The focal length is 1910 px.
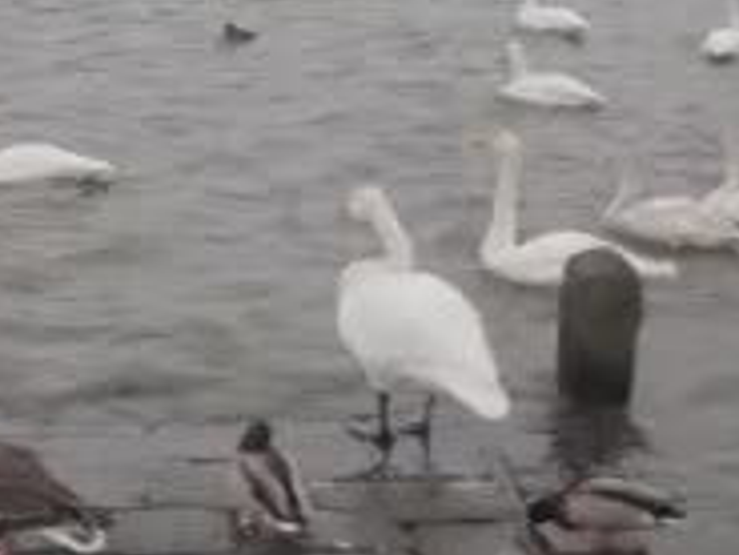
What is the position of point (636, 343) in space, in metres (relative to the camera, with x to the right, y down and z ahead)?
(1.17, 0.29, 8.76)

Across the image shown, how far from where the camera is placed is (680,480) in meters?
7.78

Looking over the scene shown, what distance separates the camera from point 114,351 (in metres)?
9.04

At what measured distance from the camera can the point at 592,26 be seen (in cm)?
1969

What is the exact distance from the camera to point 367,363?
732 centimetres

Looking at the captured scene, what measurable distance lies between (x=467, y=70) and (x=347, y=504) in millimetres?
10486

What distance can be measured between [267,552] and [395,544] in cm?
45

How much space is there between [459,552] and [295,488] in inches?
22.7

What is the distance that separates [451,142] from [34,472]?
8.58 metres

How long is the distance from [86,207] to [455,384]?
5.24m

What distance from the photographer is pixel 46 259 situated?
10.7 meters

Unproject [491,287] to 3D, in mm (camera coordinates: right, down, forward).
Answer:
(635, 50, 10330)

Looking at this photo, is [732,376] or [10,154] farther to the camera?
[10,154]

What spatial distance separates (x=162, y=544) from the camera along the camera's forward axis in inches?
250

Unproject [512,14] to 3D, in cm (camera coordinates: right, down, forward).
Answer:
(146, -274, 2018)

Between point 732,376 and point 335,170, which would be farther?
point 335,170

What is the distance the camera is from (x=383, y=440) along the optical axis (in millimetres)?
7477

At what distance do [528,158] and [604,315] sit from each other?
17.9 feet

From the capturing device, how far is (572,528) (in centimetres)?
660

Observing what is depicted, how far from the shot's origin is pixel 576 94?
49.8ft
